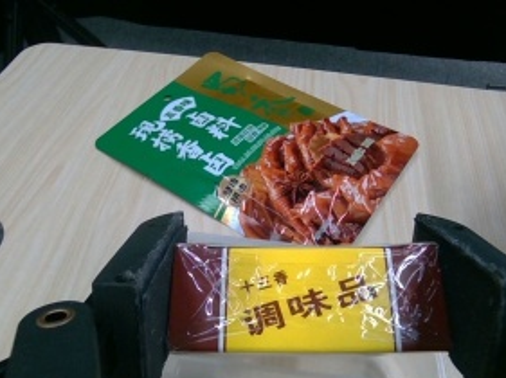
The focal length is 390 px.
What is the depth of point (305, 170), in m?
0.30
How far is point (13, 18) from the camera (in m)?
1.14
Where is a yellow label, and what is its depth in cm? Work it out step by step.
Position in the image: (308, 294)
Edges: (227, 299), (389, 299)
Size in pixels = 389 - 227 = 162 px
True size ≈ 3.5 cm
Depth = focal length × true size / size in pixels = 390 × 3.5 / 162 = 8.4 cm
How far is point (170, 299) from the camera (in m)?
0.09
